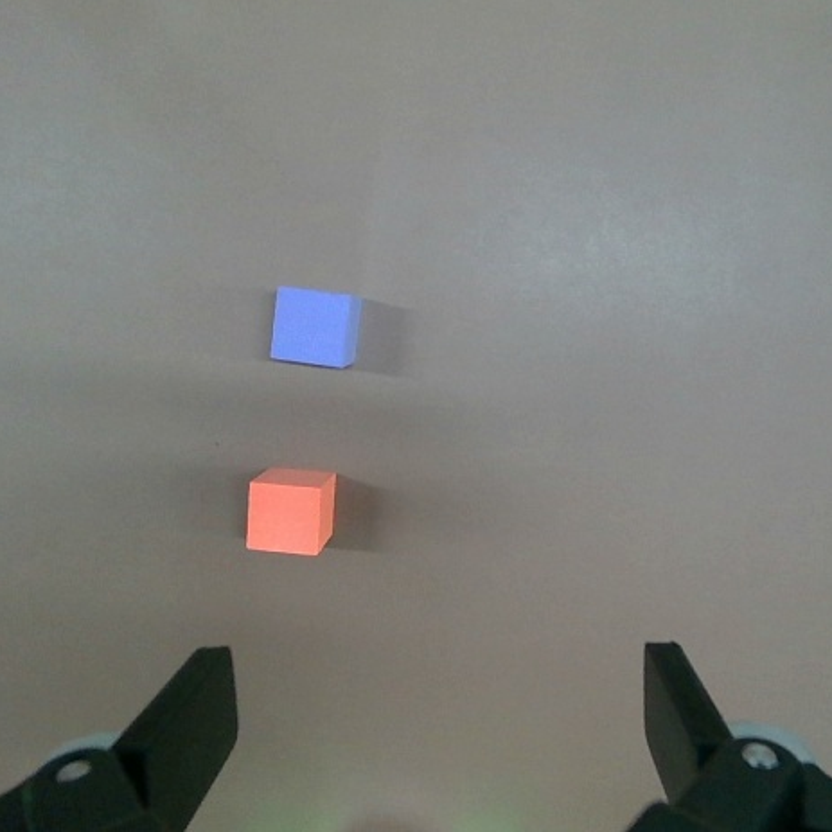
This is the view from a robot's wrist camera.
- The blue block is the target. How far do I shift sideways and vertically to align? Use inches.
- Left 5.0 inches and up 3.1 inches
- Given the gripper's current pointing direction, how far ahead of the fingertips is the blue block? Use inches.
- ~16.6 inches
